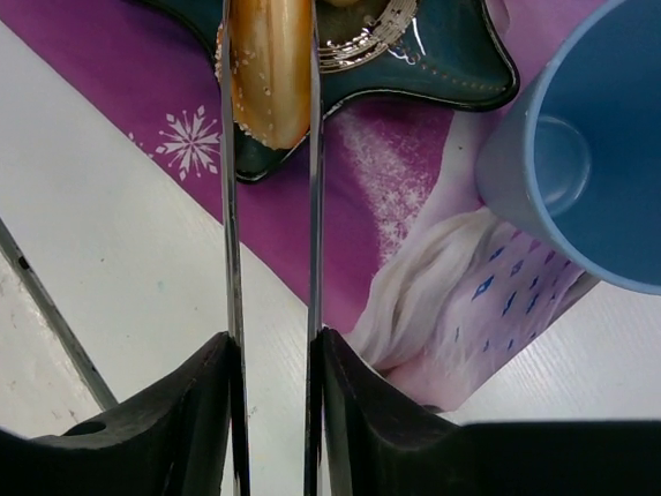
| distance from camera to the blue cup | 23.8 cm |
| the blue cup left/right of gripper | right |
